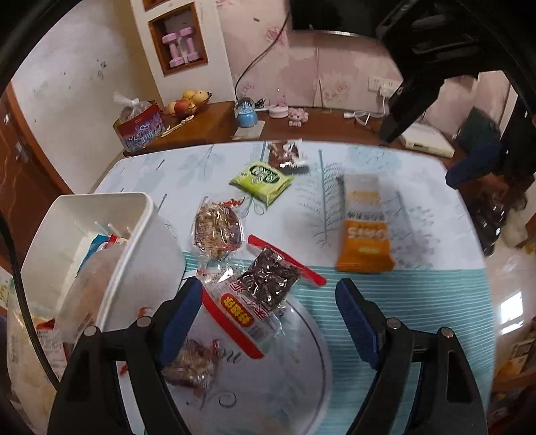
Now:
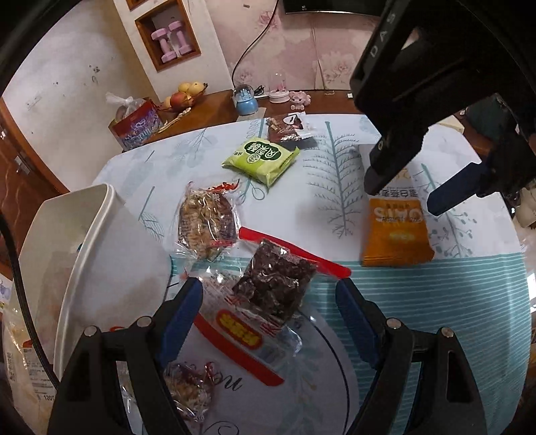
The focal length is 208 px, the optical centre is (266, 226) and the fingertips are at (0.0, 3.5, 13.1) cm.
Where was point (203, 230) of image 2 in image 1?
[216, 236]
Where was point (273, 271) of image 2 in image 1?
[269, 270]
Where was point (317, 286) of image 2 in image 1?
[299, 284]
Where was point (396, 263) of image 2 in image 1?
[363, 270]
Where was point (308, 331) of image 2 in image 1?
[293, 317]
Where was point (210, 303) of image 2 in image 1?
[218, 287]
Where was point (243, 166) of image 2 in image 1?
[247, 186]
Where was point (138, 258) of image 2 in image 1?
[163, 256]
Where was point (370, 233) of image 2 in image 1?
[344, 246]
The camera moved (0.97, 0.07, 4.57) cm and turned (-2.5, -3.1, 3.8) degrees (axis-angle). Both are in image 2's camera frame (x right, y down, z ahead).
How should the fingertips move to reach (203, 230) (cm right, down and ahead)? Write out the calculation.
Same point in image 1: (216, 236)
Lens distortion: small
Without the rotation = (216, 236) rotated by (2.5, 3.1, -3.8) degrees = (228, 230)
Shift in x = 228 − 203 = 25 px
Pixels from centre = 228 − 266 = -38 px
Depth = (focal length × move right − pixels from centre × move ahead) ÷ shift = (208 × 0.97 − (-38) × 4.57) ÷ 25 = (201.76 − (-173.66)) ÷ 25 = 375.42 ÷ 25 = 15.0 cm
Right of the camera ≈ -4.7 cm
Down from the camera ≈ 0.3 cm
Offset = (right, down, depth) − fingertips = (-4.7, 0.3, 15.0) − (0.0, 3.5, 13.1) = (-4.7, -3.2, 1.9) cm
Between the fingers? no
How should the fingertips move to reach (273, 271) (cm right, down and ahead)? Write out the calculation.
Same point in image 1: (269, 270)
Lens distortion: small
Without the rotation = (269, 270) rotated by (2.5, 3.1, -3.8) degrees = (283, 260)
Shift in y = 260 − 271 = -11 px
Pixels from centre = 260 − 226 = 34 px
Depth = (focal length × move down − pixels from centre × move ahead) ÷ shift = (208 × 0.07 − 34 × 4.57) ÷ (-11) = (14.56 − 155.38) ÷ (-11) = -140.82 ÷ (-11) = 12.8 cm
Right of the camera = (x − centre x) × depth ÷ focal length = (273 − 266) × 12.8 ÷ 208 = 0.4 cm
Down from the camera = (y − centre y) × depth ÷ focal length = (271 − 226) × 12.8 ÷ 208 = 2.8 cm
Offset = (right, down, depth) − fingertips = (0.4, 2.8, 12.8) − (0.0, 3.5, 13.1) = (0.4, -0.7, -0.3) cm
Between the fingers? yes
